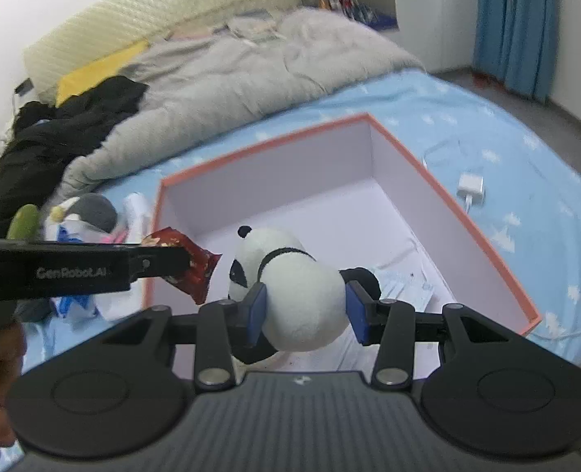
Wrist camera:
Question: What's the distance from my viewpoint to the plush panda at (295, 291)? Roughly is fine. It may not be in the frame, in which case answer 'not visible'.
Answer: approximately 0.13 m

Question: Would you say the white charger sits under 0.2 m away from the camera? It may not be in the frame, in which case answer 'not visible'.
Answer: no

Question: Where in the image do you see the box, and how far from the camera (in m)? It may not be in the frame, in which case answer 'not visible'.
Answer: (455, 205), 0.25 m

